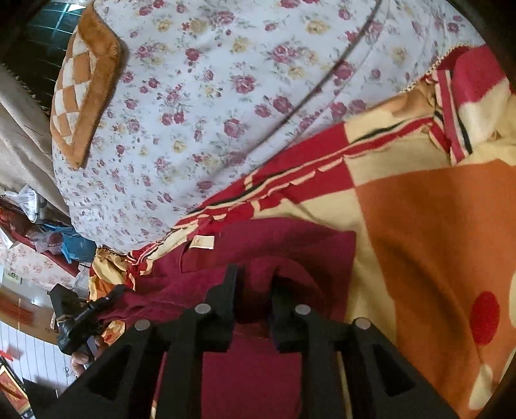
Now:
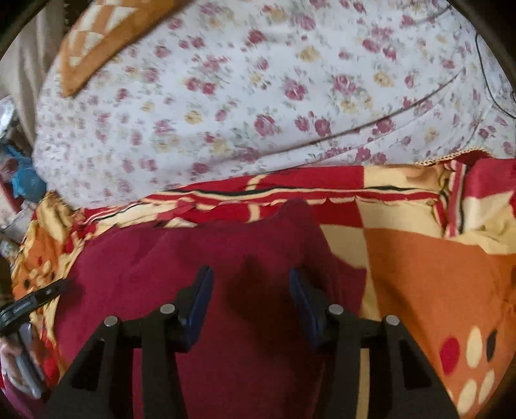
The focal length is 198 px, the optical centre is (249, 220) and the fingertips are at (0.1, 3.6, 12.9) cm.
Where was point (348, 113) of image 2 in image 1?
[299, 78]
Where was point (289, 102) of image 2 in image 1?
[244, 97]
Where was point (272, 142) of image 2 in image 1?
[247, 139]
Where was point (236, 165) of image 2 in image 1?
[231, 170]
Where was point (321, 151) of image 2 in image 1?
[295, 126]
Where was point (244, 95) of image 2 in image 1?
[207, 110]
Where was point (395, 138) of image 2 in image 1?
[362, 78]
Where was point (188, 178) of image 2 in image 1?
[200, 197]
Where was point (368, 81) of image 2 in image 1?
[303, 37]
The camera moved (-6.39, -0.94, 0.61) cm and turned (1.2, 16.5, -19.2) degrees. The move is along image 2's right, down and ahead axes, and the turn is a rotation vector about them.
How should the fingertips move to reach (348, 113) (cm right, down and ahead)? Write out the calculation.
Match in image 1: (299, 78)
Lens distortion: significant, but it mostly cancels in the depth
Corrected for the turn = (299, 78) rotated by (-1.2, -16.5, 19.2) degrees = (281, 106)
Shift in x = 281 - 348 = -67 px
Pixels from centre = 281 - 249 = 32 px
Depth = (focal length * move right - pixels from centre * move ahead) / shift = (198 * (-6.39) - 32 * 0.61) / (-67) = (-1265.22 - 19.52) / (-67) = -1284.74 / (-67) = 19.2 cm
Right of the camera ≈ 12.0 cm
Down from the camera ≈ -12.9 cm
From the fingertips = (right, down, depth) - fingertips = (12.0, -12.9, 19.2) - (0.1, 3.6, 12.9) = (11.9, -16.5, 6.3) cm
Would closing now pinch that exact spot? no
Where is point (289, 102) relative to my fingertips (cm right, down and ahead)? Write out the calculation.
Match in image 1: (244, 97)
Lens distortion: significant, but it mostly cancels in the depth
Corrected for the turn = (244, 97) rotated by (-1.2, -16.5, 19.2) degrees = (228, 96)
Shift in x = 228 - 289 = -61 px
Pixels from centre = 228 - 249 = -21 px
Depth = (focal length * move right - pixels from centre * move ahead) / shift = (198 * (-6.39) - (-21) * 0.61) / (-61) = (-1265.22 - (-12.81)) / (-61) = -1252.41 / (-61) = 20.5 cm
Right of the camera ≈ 4.9 cm
Down from the camera ≈ -14.2 cm
From the fingertips = (right, down, depth) - fingertips = (4.9, -14.2, 20.5) - (0.1, 3.6, 12.9) = (4.8, -17.8, 7.6) cm
Would closing now pinch that exact spot? no
